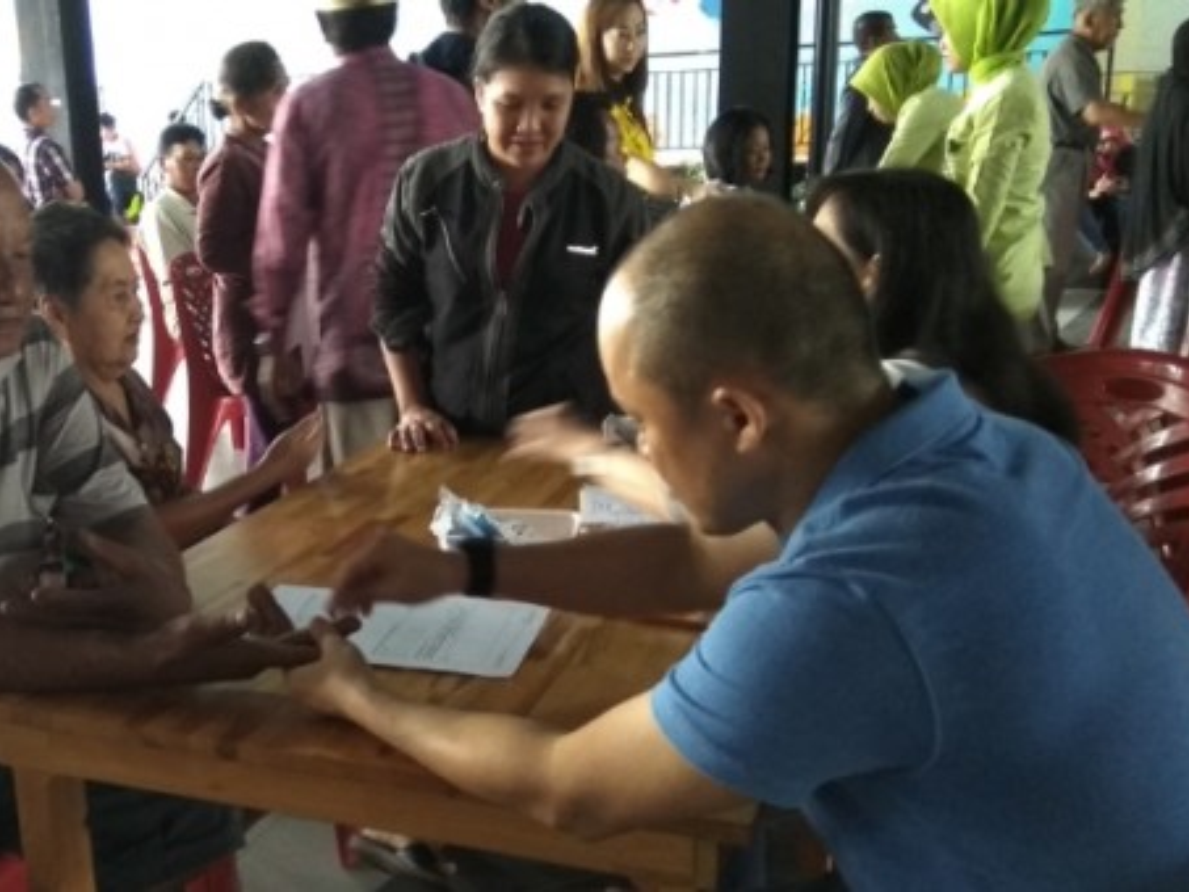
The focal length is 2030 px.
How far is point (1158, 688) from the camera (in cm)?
192.8
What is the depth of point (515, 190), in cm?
310.0
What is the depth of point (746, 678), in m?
1.889
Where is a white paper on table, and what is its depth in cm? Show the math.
Position in the image: (434, 630)
Edges: (284, 612), (531, 641)
Apparent size = sqrt((531 - 284)**2 + (641 - 612)**2) = 249 px
Physical size ~ 28.4 cm
Depth = focal length * physical size / apparent size = 2030 * 28.4 / 249 = 231.5 cm
